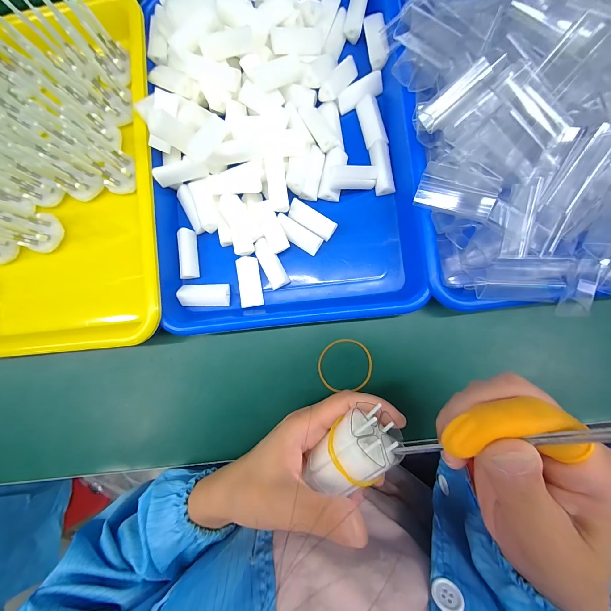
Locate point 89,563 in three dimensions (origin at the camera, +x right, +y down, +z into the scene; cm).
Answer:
(-18.6, 22.3, 23.4)

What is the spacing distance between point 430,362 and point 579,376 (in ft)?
0.428

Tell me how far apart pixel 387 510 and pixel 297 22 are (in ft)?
1.577

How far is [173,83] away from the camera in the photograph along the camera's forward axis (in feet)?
0.793

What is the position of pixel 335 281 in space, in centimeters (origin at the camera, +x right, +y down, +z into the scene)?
(2.8, -2.3, 25.6)

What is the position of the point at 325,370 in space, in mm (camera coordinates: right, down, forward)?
(19, 62, 255)

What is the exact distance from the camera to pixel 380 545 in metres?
0.227

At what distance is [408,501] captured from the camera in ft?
1.048

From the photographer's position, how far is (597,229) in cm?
20.2

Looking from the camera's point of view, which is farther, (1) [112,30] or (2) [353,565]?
(1) [112,30]

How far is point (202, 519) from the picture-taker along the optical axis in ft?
0.672

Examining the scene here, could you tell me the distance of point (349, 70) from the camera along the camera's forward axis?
255mm

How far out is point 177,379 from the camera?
276 mm

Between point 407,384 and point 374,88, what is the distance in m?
0.281

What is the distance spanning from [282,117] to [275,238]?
0.116m

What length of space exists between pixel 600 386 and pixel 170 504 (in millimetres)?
382

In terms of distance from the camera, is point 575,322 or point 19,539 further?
point 19,539

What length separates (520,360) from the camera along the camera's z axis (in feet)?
0.807

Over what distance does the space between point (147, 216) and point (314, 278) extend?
6.20 inches

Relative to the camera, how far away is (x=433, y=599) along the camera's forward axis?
18.7 cm

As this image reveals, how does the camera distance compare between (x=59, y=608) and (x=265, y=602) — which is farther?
(x=59, y=608)

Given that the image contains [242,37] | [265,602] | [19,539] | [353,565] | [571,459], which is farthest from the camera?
[19,539]

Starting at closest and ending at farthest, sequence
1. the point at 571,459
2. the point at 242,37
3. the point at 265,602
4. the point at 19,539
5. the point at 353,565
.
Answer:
the point at 571,459 < the point at 265,602 < the point at 353,565 < the point at 242,37 < the point at 19,539
